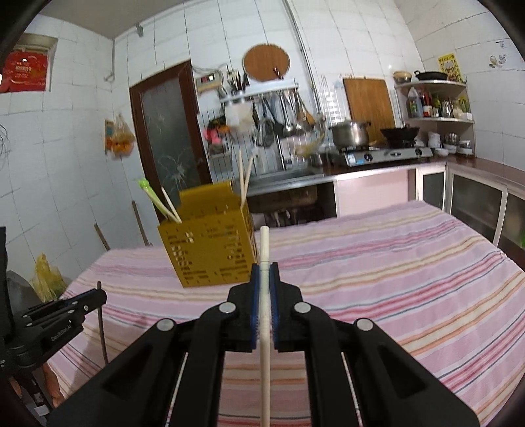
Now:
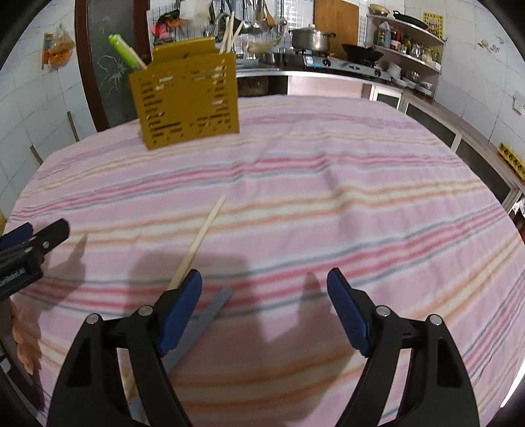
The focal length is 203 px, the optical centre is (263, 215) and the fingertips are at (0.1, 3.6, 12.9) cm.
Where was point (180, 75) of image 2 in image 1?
[198, 233]
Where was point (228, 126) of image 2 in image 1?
[248, 276]
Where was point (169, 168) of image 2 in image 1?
[193, 314]
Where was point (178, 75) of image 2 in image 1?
[197, 232]
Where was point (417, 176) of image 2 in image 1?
[433, 317]
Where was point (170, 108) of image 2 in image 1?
[195, 259]
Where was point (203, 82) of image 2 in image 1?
[219, 240]
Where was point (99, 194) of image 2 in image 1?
[140, 318]
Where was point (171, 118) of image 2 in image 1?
[197, 267]
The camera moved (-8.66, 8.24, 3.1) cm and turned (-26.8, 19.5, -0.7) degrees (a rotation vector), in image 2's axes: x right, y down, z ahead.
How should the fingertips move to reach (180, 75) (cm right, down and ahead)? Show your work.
In image 1: (198, 233)
Lens distortion: too large to triangulate
Estimated depth ≈ 20.8 cm
Right of the camera ≈ -11.2 cm
Down from the camera ≈ -19.0 cm
From the fingertips = (right, down, depth) - fingertips = (-11.2, -19.0, 20.8) - (0.1, 3.6, 12.9) = (-11.3, -22.6, 7.9) cm
Between the fingers? no
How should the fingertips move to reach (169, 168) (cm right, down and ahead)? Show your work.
In image 1: (193, 314)
Lens distortion: noticeable, but triangulation still works here
Corrected for the turn = (193, 314) rotated by (26.8, -19.5, 0.7) degrees = (115, 218)
Shift in x = 115 - 169 = -54 px
Pixels from centre = 115 - 263 = -148 px
Depth = (focal length * move right - pixels from centre * move ahead) / shift = (203 * (-8.66) - (-148) * 3.1) / (-54) = (-1757.98 - (-458.8)) / (-54) = -1299.18 / (-54) = 24.1 cm
Right of the camera ≈ -12.3 cm
Down from the camera ≈ -6.2 cm
From the fingertips = (right, down, depth) - fingertips = (-12.3, -6.2, 24.1) - (0.1, 3.6, 12.9) = (-12.4, -9.8, 11.2) cm
Between the fingers? no
